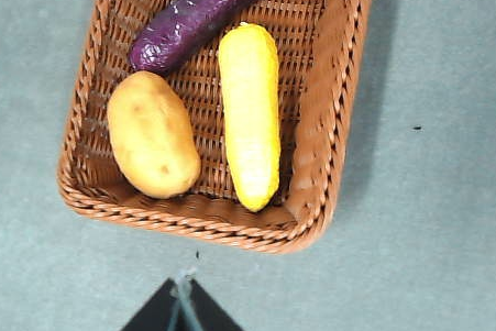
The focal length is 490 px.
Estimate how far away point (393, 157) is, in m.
0.359
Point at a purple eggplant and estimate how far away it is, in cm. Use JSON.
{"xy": [184, 26], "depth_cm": 35.6}
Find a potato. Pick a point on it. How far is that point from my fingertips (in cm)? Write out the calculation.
Where the fingertips would meet: at (186, 288), depth ~ 13.4 cm
Potato: at (154, 151), depth ~ 33.3 cm
Ahead = object depth - fingertip depth = 33.3 - 13.4 = 19.9 cm
Right of the fingertips ~ -2.2 cm
Down from the fingertips ~ -5.4 cm
Total distance = sqrt(ahead**2 + right**2 + down**2) = sqrt(19.9**2 + (-2.2)**2 + (-5.4)**2) = 20.7 cm
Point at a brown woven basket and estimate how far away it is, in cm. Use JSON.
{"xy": [313, 13], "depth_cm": 38.1}
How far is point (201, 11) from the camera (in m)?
0.356
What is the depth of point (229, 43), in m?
0.347
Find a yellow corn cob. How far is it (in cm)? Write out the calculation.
Pixel: (248, 57)
Opposite edges: (244, 23), (261, 208)
Size in the image = sqrt((261 - 244)**2 + (208 - 23)**2) = 186 px
True size ~ 12.9 cm
Distance = focal length * true size / size in the image = 490 * 12.9 / 186 = 34.0 cm
